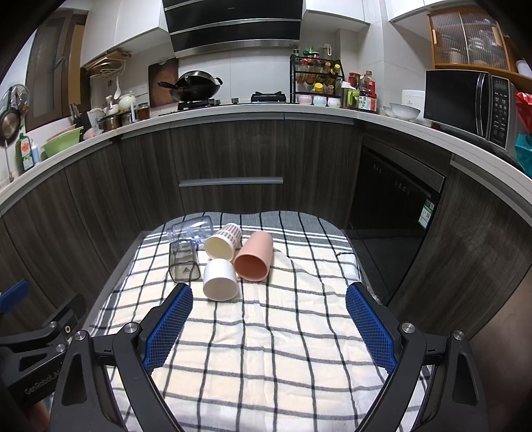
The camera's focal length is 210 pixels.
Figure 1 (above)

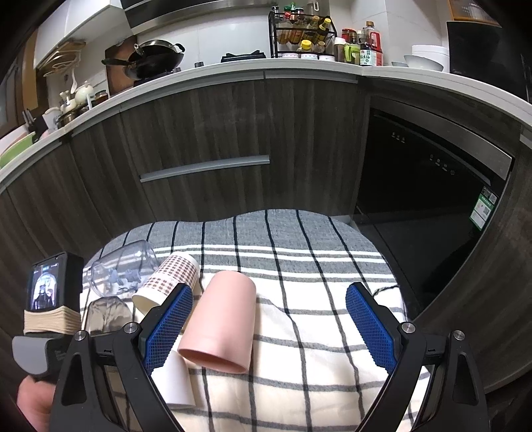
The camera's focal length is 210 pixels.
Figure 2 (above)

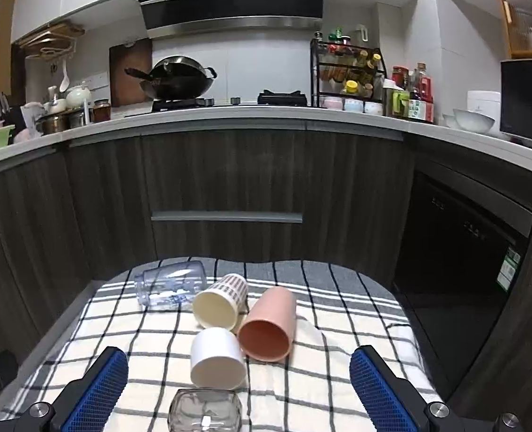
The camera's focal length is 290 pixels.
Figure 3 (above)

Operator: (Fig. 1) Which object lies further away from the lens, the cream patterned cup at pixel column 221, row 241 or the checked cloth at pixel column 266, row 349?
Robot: The cream patterned cup.
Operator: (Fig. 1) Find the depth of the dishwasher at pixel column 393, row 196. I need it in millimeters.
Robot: About 689 millimeters.
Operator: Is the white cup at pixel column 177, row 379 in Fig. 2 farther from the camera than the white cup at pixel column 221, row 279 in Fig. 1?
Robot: Nope.
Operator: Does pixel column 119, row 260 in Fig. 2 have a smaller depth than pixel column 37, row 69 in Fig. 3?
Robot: Yep.
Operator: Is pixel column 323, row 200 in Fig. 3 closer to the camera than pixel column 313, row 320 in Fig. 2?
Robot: Nope.
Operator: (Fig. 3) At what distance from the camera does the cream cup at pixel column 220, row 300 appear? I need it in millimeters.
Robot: About 411 millimeters.
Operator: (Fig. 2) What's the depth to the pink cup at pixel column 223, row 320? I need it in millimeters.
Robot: About 179 millimeters.
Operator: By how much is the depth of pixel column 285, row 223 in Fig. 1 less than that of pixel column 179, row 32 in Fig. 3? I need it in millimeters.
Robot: 691 millimeters.
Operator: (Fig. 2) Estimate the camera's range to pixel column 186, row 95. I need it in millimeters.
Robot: About 595 millimeters.
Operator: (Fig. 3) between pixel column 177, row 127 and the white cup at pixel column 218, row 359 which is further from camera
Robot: Pixel column 177, row 127.
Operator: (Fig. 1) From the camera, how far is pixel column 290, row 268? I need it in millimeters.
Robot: About 466 millimeters.
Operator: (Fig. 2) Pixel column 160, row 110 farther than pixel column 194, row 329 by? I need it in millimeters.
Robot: About 444 millimeters.
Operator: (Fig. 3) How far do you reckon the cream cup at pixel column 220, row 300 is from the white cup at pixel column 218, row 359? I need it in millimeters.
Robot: About 121 millimeters.
